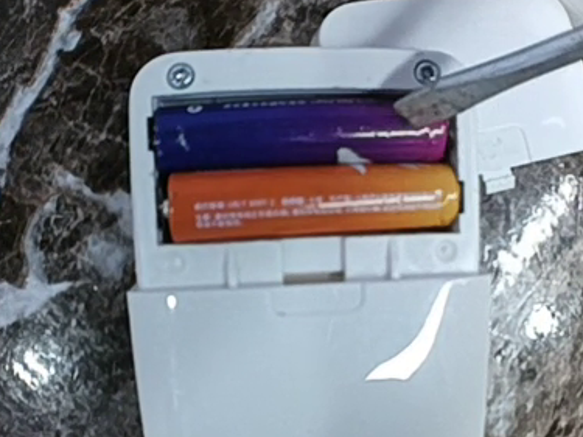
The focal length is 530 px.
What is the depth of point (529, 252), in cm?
10.4
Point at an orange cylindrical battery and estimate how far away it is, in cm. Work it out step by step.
Location: (347, 199)
Edges: (166, 208), (458, 194)
Size in pixels = √((458 - 166)² + (208 - 194)²) = 292 px
Real size ≈ 4.2 cm
Depth = focal length · real size / size in pixels = 530 · 4.2 / 292 = 7.6 cm
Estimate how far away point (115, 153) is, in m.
0.092
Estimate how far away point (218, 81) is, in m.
0.071
